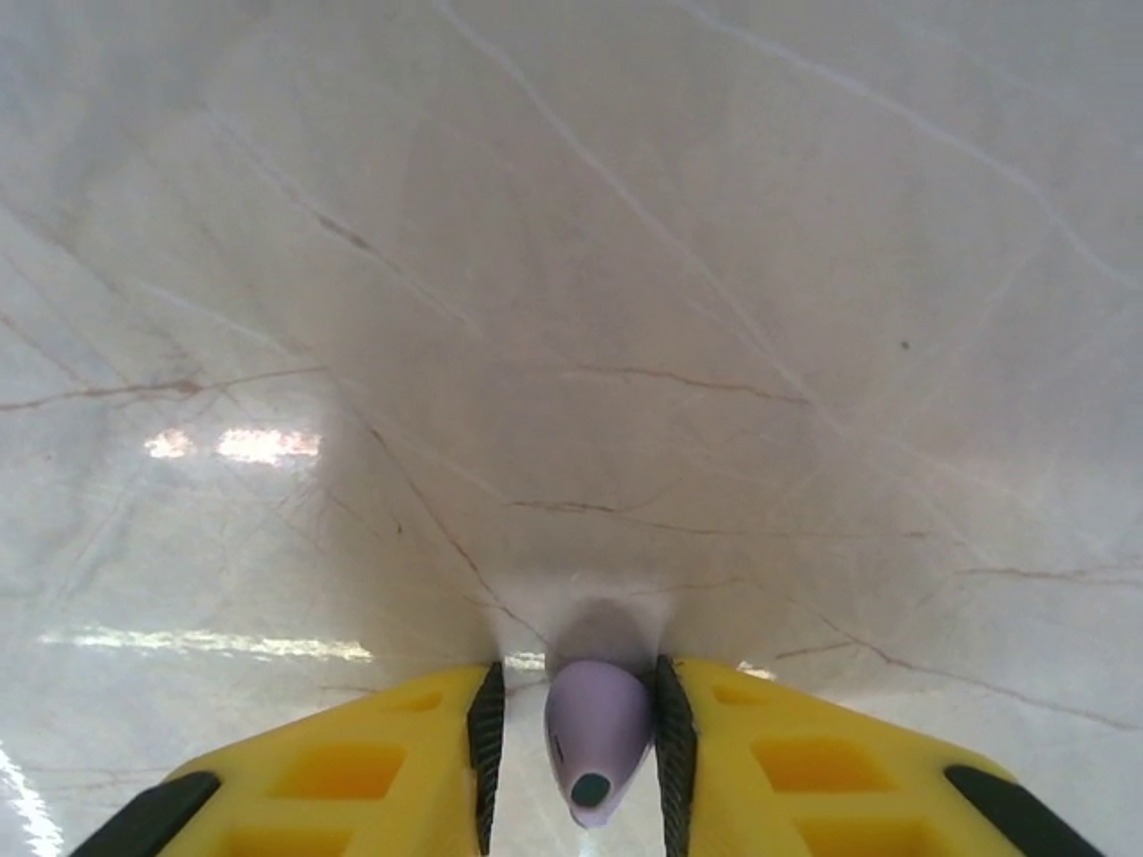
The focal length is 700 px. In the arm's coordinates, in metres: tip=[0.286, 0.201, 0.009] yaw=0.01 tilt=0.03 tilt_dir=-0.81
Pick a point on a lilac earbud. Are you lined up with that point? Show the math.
Lilac earbud: pixel (597, 715)
Spot straight below the gripper: (574, 695)
Error right in the picture ≈ 0.003 m
Error up in the picture ≈ 0.005 m (measured in the arm's xy plane; from this camera angle, the point appears below the landing spot)
Picture right, in the arm's axes = (cos(yaw), sin(yaw)) = (cos(0.01), sin(0.01)) = (1.000, 0.010)
Picture up, in the arm's axes = (-sin(yaw), cos(yaw)) = (-0.010, 1.000)
Move = error right · picture right + error up · picture up = 0.003 · (1.000, 0.010) + 0.005 · (-0.010, 1.000) = (0.003, 0.005) m
New position = tip + move = (0.286, 0.201) + (0.003, 0.005) = (0.289, 0.206) m
Distance to move = √(0.003² + 0.005²) = 0.006 m
Lined up (within 0.02 m)? 0.006 < 0.02, so yes
